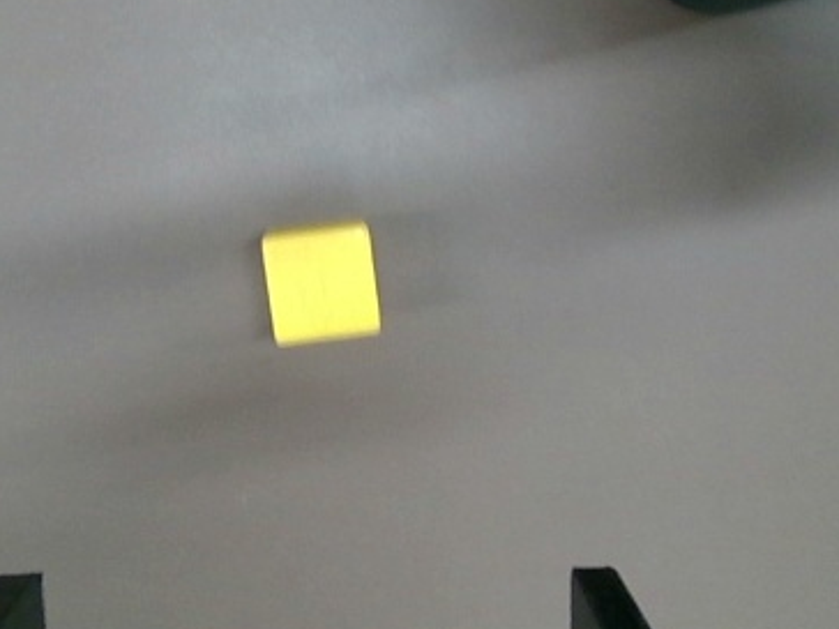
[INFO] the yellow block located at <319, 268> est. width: 50 mm
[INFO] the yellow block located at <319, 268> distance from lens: 411 mm
